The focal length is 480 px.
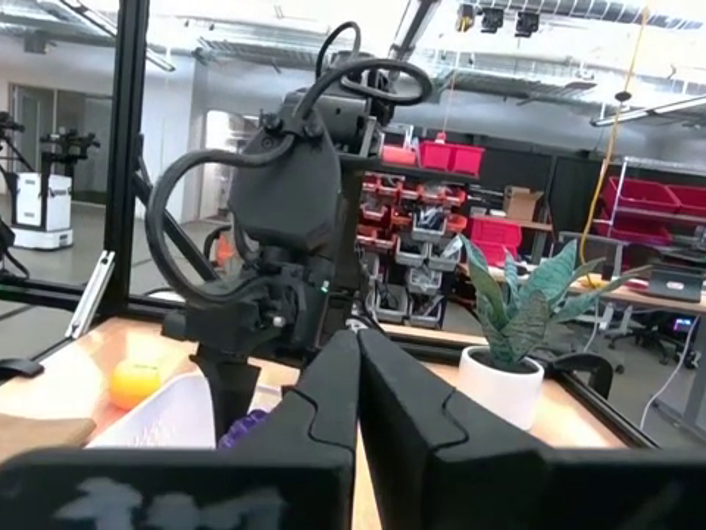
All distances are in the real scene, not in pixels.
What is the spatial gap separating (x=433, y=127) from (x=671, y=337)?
2.74m

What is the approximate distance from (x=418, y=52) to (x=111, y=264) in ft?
14.95

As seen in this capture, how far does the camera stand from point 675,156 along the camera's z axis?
197.60 inches

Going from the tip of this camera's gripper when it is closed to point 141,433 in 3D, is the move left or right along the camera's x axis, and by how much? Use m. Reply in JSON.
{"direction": "left", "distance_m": 0.157}

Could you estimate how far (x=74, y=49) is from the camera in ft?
14.56

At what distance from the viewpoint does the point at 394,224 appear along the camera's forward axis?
2333 millimetres

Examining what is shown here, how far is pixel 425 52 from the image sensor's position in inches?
183.44

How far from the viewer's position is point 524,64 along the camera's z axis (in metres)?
4.79

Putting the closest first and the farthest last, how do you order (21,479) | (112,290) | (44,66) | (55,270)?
(21,479), (112,290), (55,270), (44,66)

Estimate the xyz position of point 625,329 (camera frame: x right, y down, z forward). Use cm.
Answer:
(204.1, 48.3, 377.2)

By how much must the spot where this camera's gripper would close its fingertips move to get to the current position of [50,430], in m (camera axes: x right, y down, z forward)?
(-0.270, 0.129, 0.288)

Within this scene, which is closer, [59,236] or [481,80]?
[59,236]

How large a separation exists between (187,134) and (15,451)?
194.31 inches

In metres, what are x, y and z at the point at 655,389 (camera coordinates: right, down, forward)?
(1.966, 0.816, 3.290)

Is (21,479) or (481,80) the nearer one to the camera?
(21,479)

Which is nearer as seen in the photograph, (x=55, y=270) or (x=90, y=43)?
(x=55, y=270)

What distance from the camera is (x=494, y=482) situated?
0.144 feet

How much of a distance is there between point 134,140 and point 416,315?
1855 millimetres

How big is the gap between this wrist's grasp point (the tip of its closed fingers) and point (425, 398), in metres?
0.04

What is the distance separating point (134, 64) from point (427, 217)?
1.74 metres

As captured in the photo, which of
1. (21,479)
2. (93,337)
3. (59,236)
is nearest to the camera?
(21,479)

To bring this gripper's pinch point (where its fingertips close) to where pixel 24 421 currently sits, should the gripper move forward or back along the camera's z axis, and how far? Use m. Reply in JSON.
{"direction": "forward", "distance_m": 0.294}

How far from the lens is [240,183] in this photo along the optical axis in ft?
0.86

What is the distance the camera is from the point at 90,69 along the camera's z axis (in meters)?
4.46

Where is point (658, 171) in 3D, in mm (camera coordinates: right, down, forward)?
(2926, -902, 4863)

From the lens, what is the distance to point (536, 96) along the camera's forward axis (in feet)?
15.93

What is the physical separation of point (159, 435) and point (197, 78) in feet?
16.85
